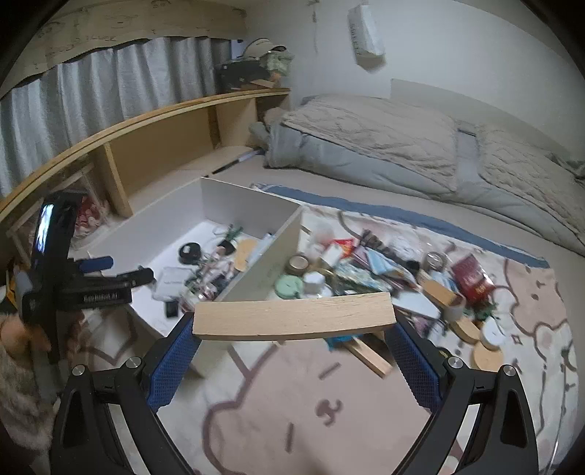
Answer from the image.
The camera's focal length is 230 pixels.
Is distance camera to the spot at (x=314, y=153) smaller than 100 cm?
(A) No
(B) Yes
B

depth from camera for the spot at (x=287, y=136)
(A) 38.4 cm
(B) 76.5 cm
B

Which would the camera see as farther away: the spot at (x=173, y=292) or the spot at (x=328, y=152)?
(A) the spot at (x=173, y=292)
(B) the spot at (x=328, y=152)
B

